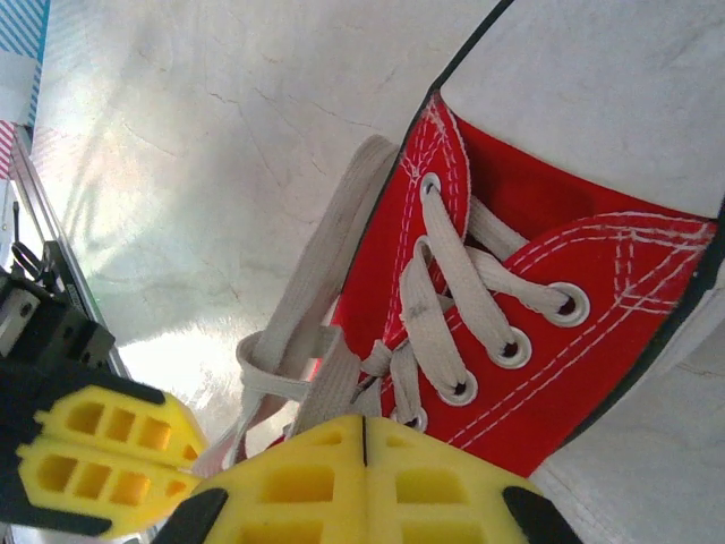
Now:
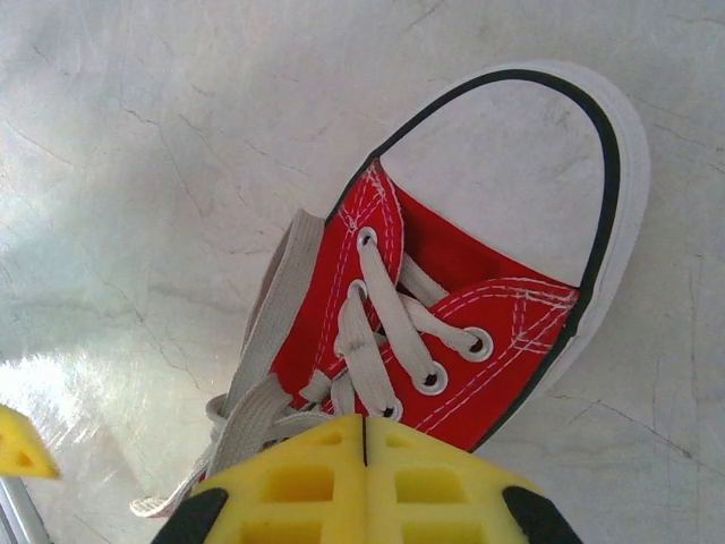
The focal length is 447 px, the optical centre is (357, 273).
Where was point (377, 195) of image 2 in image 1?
[438, 133]
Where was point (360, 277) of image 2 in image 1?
[424, 232]
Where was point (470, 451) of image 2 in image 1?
[565, 441]
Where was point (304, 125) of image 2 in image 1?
[370, 74]
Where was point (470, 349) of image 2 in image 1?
[559, 311]
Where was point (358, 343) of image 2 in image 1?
[420, 309]
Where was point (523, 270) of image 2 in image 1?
[627, 201]
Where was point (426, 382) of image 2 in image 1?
[505, 353]
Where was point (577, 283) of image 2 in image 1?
[712, 213]
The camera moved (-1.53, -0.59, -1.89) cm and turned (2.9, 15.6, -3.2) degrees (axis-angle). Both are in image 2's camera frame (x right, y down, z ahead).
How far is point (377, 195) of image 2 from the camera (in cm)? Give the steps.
Same point in image 1: (438, 133)
Lens distortion: small
With the camera's turn undone = (438, 133) rotated by (-2.9, -15.6, 3.2) degrees = (322, 161)
Parallax in x = 322 − 377 = -55 px
Pixels from centre = 322 − 357 = -35 px
Depth = (focal length × move right − pixels from centre × move ahead) / parallax = (447 × (-1.53) − (-35) × (-1.89)) / (-55) = (-683.91 − 66.15) / (-55) = -750.06 / (-55) = 13.6 cm
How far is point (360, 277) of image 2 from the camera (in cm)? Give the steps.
Same point in image 1: (424, 232)
Lens distortion: small
With the camera's turn undone = (424, 232) rotated by (-2.9, -15.6, 3.2) degrees = (303, 255)
Parallax in x = 303 − 360 = -57 px
Pixels from centre = 303 − 357 = -54 px
Depth = (focal length × move right − pixels from centre × move ahead) / parallax = (447 × (-1.53) − (-54) × (-1.89)) / (-57) = (-683.91 − 102.06) / (-57) = -785.97 / (-57) = 13.8 cm
